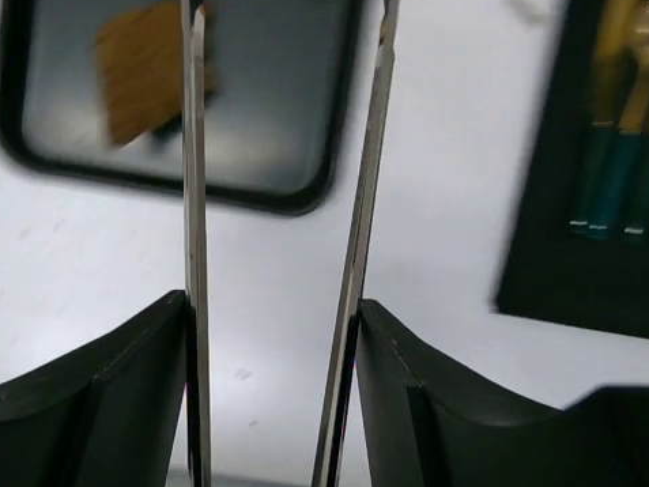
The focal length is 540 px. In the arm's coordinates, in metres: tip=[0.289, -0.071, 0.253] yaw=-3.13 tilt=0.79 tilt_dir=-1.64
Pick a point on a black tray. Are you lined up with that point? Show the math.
Black tray: pixel (285, 30)
Where the gripper would land if lowered straight down: (260, 238)
Gap right in the image ≈ 0.017 m
Gap up in the image ≈ 0.144 m
Image right, in the arm's axes = (cos(yaw), sin(yaw)) = (cos(-3.13), sin(-3.13)) = (-1.000, -0.012)
Image up, in the arm's axes = (-sin(yaw), cos(yaw)) = (0.012, -1.000)
Move = gap right × image right + gap up × image up = 0.017 × (-1.000, -0.012) + 0.144 × (0.012, -1.000) = (-0.015, -0.144) m
Goal = tip + move = (0.289, -0.071) + (-0.015, -0.144) = (0.274, -0.215) m
Length of the move = √((-0.015)² + (-0.144)²) = 0.145 m
Lined up (within 0.02 m)? 0.145 ≥ 0.02, so no
